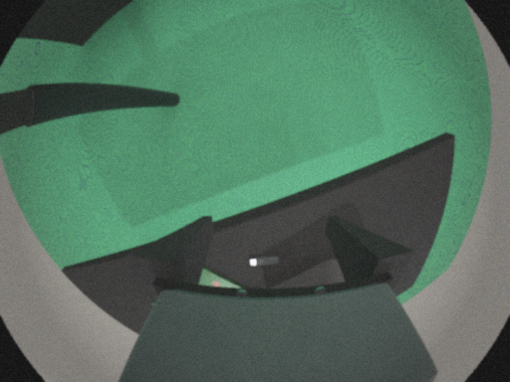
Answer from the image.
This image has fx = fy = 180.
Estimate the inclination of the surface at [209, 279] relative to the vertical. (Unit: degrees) 72
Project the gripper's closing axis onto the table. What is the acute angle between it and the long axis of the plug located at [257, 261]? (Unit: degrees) 3
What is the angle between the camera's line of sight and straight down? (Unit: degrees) 26
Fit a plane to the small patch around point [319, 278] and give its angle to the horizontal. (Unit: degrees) 90
